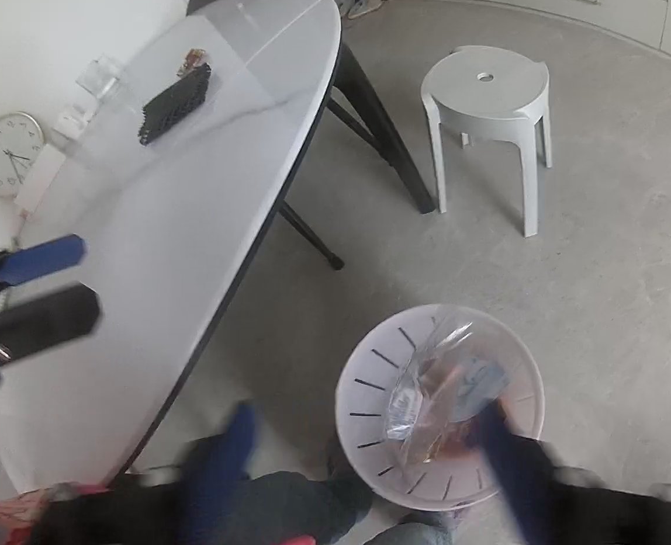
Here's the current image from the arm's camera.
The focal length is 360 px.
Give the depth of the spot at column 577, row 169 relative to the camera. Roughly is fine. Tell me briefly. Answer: In camera coordinates, the spot at column 577, row 169 has a depth of 37in.
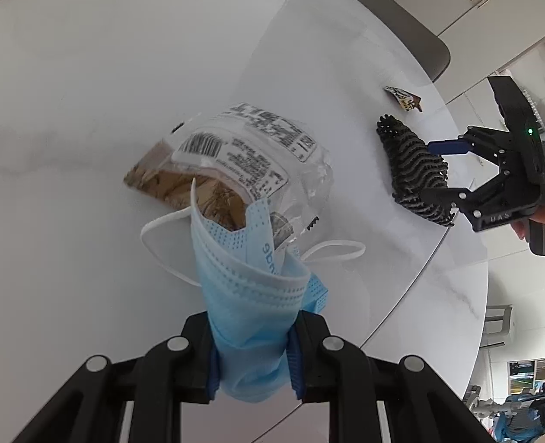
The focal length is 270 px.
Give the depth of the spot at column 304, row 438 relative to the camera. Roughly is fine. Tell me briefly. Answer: In camera coordinates, the spot at column 304, row 438 has a depth of 6in.
